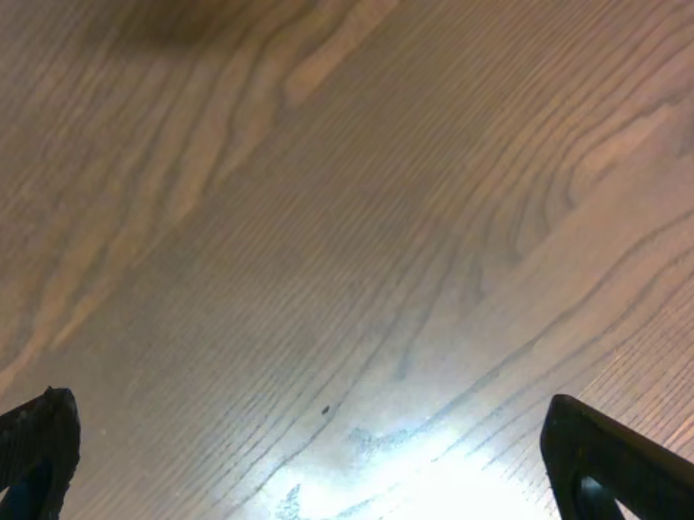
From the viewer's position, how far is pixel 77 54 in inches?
11.18

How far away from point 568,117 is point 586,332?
0.15m

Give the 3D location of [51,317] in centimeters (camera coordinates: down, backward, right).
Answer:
(3.8, -29.1, -19.4)

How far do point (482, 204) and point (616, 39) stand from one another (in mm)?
143

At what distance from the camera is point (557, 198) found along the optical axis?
33.0 cm

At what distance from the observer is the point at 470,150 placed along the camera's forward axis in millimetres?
320

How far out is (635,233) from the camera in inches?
13.32

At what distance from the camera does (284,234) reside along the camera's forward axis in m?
0.31

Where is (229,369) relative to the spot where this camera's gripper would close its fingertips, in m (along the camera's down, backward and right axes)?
(0.038, -0.214, -0.071)

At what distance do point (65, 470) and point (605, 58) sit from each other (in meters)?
0.38

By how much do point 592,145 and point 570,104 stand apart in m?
0.03

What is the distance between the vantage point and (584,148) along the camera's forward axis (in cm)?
33.0

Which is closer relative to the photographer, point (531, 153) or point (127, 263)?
point (127, 263)

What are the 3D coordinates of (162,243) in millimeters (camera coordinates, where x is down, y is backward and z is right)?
(-11, -298, -121)

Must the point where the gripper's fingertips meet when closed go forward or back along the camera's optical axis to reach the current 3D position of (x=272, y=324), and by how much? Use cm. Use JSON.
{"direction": "forward", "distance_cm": 21.6}

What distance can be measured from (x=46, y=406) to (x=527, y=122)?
0.32 meters

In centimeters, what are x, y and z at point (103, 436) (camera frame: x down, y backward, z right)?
(11.9, -30.0, -16.3)

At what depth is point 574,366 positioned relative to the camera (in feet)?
1.11

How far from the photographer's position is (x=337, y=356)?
317mm

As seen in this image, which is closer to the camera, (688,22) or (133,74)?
(133,74)

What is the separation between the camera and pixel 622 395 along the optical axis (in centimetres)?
34.5

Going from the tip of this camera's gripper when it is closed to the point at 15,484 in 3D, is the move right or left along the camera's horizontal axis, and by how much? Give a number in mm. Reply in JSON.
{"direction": "left", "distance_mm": 49}

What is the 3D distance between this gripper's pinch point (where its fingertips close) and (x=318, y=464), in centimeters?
24.9

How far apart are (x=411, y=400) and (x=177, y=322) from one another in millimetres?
167

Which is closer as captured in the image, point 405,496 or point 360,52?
point 360,52
